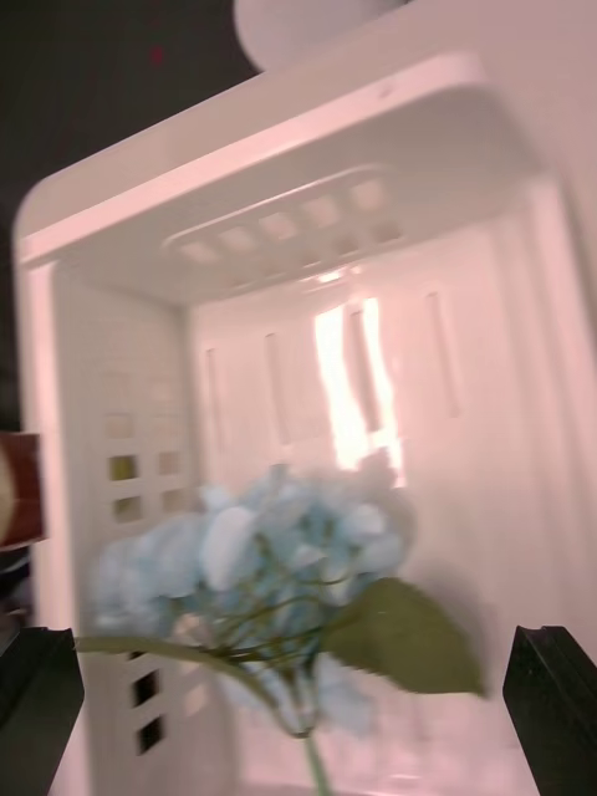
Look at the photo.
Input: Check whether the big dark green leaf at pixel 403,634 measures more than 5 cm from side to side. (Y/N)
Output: Y
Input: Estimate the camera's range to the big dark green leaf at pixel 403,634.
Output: 25.5 cm
